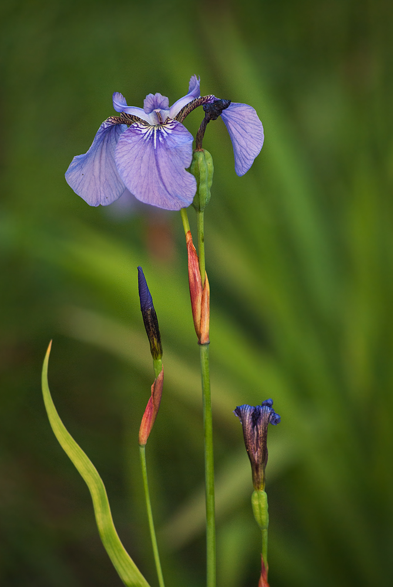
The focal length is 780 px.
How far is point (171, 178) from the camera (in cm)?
29.5
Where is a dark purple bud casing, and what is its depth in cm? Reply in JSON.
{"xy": [150, 316], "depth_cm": 31.9}
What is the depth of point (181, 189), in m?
0.293
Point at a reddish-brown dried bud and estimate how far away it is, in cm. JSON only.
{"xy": [198, 294], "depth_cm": 31.5}
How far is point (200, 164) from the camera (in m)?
0.302
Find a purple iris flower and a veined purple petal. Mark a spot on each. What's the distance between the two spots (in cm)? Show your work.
Purple iris flower: pixel (157, 151), depth: about 30.3 cm
Veined purple petal: pixel (157, 164), depth: about 29.9 cm
Gap in the image plane: about 0.6 cm
Depth gap = 30.3 - 29.9 = 0.4 cm
Distance = sqrt(gap in the image plane^2 + depth gap^2) = sqrt(0.6^2 + 0.4^2) = 0.7 cm
